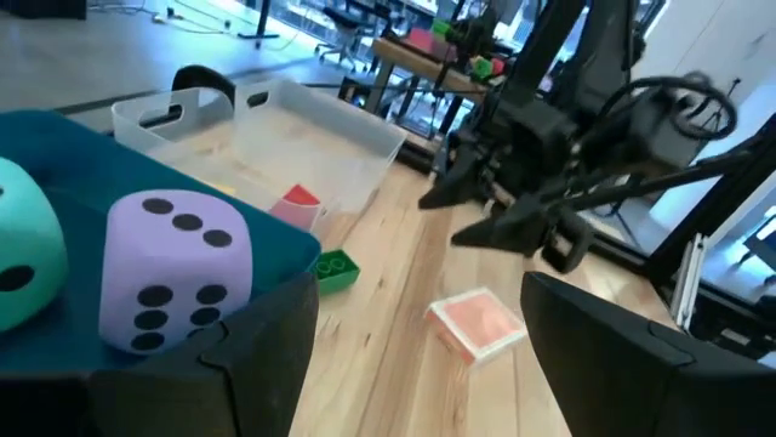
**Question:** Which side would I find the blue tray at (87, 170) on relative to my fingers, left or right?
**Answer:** left

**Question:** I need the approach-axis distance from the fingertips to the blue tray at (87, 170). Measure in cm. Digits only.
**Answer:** 21.5

